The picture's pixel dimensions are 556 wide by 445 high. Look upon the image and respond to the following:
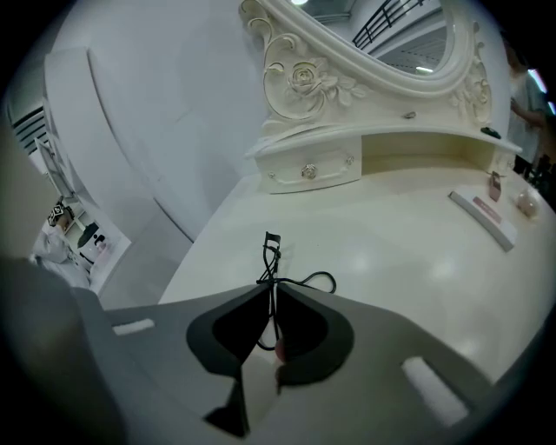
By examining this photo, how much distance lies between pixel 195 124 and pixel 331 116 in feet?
1.204

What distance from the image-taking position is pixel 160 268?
548 millimetres

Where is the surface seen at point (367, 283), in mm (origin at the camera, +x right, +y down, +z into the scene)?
(78, 54, 90)

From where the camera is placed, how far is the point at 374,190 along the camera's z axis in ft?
0.553

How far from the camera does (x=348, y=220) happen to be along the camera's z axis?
0.482 feet

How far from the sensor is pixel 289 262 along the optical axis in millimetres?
132

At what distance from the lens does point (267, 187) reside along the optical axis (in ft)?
0.797

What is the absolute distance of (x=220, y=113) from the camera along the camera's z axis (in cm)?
27.8

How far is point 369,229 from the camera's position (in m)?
0.127

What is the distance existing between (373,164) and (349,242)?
0.211 m

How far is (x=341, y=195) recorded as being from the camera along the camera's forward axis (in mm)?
185

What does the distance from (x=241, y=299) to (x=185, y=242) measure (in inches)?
33.39

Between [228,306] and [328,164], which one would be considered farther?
[328,164]

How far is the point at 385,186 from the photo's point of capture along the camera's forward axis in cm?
16.7

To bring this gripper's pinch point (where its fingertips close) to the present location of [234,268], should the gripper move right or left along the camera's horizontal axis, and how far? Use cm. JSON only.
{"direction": "left", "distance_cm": 4.1}

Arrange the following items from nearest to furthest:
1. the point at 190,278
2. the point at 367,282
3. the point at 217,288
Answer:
1. the point at 367,282
2. the point at 217,288
3. the point at 190,278

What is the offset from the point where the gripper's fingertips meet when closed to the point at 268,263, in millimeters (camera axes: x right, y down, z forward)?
(0, -5, 31)

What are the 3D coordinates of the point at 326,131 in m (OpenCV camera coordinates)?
(0.069, -0.118, 0.150)

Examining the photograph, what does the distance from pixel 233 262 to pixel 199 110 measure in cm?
41.1

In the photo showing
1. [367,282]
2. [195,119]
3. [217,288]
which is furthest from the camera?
[195,119]

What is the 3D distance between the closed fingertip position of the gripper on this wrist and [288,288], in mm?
21

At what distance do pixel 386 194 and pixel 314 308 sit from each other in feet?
0.617

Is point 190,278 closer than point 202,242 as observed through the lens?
Yes

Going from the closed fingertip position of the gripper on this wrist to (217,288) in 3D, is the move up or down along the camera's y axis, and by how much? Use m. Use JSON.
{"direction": "down", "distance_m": 0.026}

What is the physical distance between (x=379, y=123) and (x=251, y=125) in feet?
0.925

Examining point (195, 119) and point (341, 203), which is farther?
point (195, 119)

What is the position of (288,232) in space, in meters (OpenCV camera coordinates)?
(0.018, 0.017, 0.165)
